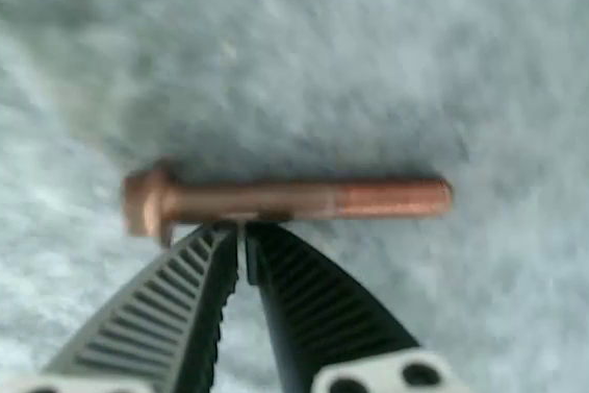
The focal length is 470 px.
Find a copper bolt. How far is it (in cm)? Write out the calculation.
Position in the image: (286, 199)
Endpoints: (123, 208), (403, 176)
Span in the image = √((403 − 123)² + (208 − 176)²) = 282 px
Actual span ≈ 7.3 cm
Distance = focal length × actual span ÷ span in the image = 470 × 7.3 ÷ 282 = 12.2 cm
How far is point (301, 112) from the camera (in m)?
0.118
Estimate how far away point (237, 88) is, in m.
0.114
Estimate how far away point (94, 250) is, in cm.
13.7
